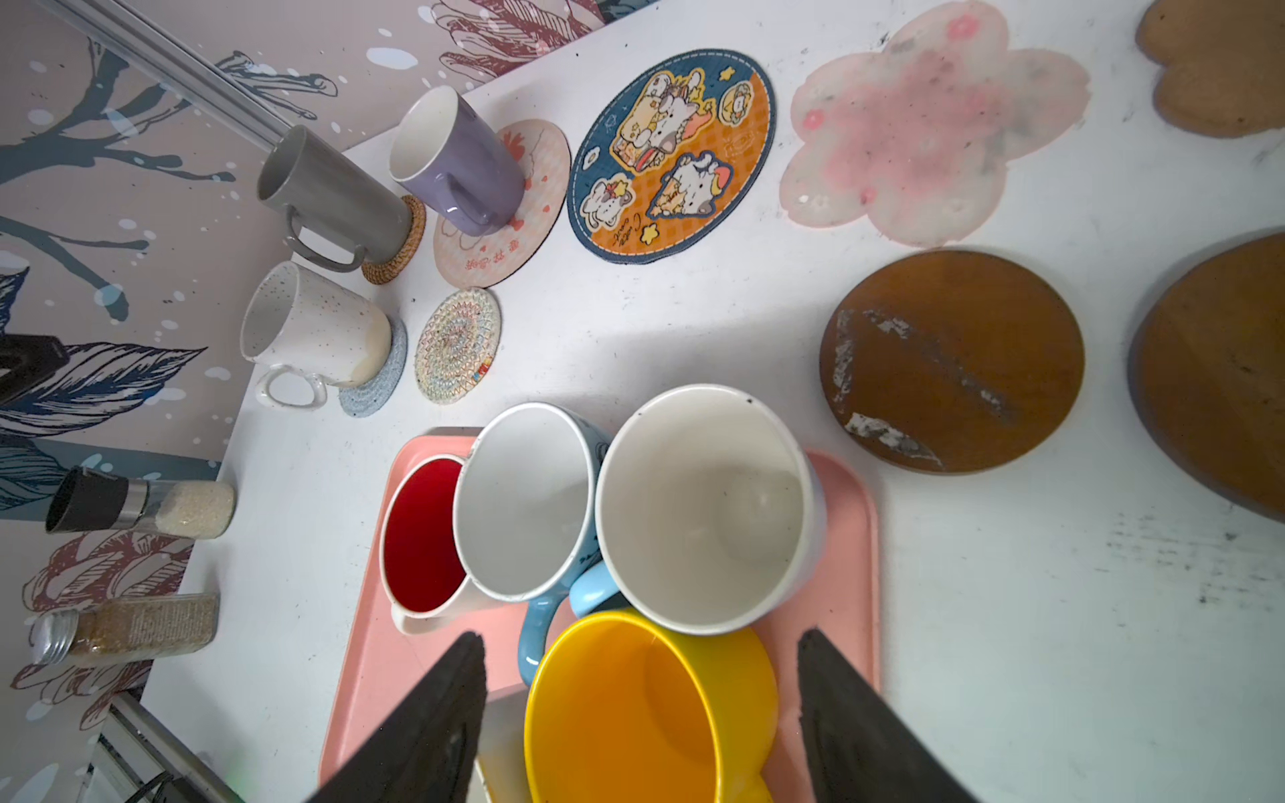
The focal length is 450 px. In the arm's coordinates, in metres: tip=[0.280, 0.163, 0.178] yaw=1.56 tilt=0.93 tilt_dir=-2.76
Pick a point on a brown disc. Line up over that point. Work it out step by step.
Brown disc: at (952, 361)
Where the gripper would land: (726, 630)
Gap right in the image: about 0.093 m
Gap up in the image: about 0.109 m
Image right, in the arm's axes = (cos(yaw), sin(yaw)) = (cos(1.56), sin(1.56)) = (0.011, 1.000)
Image up, in the arm's axes = (-sin(yaw), cos(yaw)) = (-1.000, 0.011)
Move = gap right * image right + gap up * image up = 0.093 * (0.011, 1.000) + 0.109 * (-1.000, 0.011) = (-0.108, 0.094) m
Goal = tip + move = (0.280, 0.163) + (-0.108, 0.094) = (0.172, 0.257) m
Distance to move = sqrt((-0.108)^2 + 0.094^2) = 0.143 m
Already lined up (within 0.02 m)? 0.143 >= 0.02, so no
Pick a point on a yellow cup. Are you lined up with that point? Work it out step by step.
Yellow cup: at (647, 708)
Where the gripper would land: (726, 630)
Gap right in the image: about -0.076 m
Gap up in the image: about -0.045 m
Image right, in the arm's axes = (cos(yaw), sin(yaw)) = (cos(1.56), sin(1.56)) = (0.011, 1.000)
Image up, in the arm's axes = (-sin(yaw), cos(yaw)) = (-1.000, 0.011)
Move = gap right * image right + gap up * image up = -0.076 * (0.011, 1.000) + (-0.045) * (-1.000, 0.011) = (0.044, -0.076) m
Goal = tip + move = (0.280, 0.163) + (0.044, -0.076) = (0.324, 0.087) m
Distance to move = sqrt(0.044^2 + (-0.076)^2) = 0.088 m
Lined up (within 0.02 m)? 0.088 >= 0.02, so no
